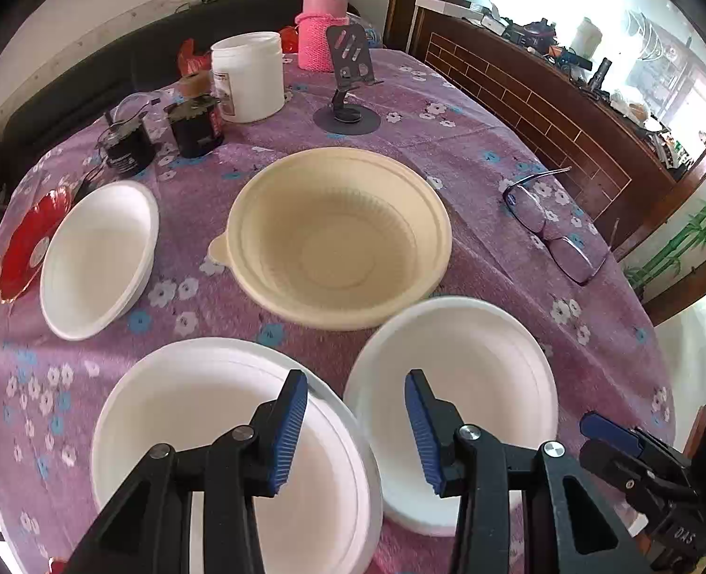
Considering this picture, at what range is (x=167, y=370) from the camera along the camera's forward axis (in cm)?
11.9

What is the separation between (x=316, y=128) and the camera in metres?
0.30

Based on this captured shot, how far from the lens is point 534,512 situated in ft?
0.15

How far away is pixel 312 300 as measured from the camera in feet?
0.65

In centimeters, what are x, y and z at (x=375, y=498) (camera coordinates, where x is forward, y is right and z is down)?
(9.3, 0.9, 8.5)

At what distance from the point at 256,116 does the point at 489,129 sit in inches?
12.13

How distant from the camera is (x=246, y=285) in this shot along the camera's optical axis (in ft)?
0.50

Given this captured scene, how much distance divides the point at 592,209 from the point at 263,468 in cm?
100.9

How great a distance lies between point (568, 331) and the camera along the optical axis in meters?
0.21

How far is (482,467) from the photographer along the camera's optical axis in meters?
0.06

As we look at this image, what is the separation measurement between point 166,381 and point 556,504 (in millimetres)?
165

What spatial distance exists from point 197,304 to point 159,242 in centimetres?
7.8

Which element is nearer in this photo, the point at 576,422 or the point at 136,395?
the point at 136,395

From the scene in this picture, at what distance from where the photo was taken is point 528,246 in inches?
9.87

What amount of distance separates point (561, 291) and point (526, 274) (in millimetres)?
47

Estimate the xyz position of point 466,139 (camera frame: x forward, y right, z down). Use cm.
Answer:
(31.2, 14.2, -18.9)

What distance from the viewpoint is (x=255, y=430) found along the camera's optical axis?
7.5cm

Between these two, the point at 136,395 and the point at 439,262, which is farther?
the point at 439,262

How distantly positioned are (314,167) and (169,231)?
14.1cm

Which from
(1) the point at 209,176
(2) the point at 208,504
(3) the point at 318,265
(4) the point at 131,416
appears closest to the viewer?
(2) the point at 208,504

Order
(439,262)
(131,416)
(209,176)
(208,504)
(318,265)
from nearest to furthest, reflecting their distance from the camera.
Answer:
(208,504), (131,416), (439,262), (318,265), (209,176)

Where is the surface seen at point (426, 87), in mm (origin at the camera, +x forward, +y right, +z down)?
(375, 118, -325)
